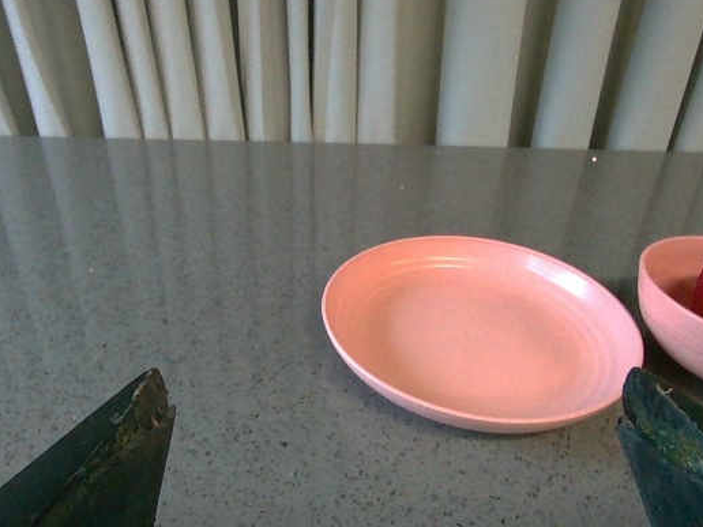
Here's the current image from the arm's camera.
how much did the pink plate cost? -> Can't tell the price from the photo.
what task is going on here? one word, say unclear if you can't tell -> Unclear
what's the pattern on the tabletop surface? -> grey with small dark speckles
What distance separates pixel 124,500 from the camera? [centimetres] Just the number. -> 8.1
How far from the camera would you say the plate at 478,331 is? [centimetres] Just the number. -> 36.4
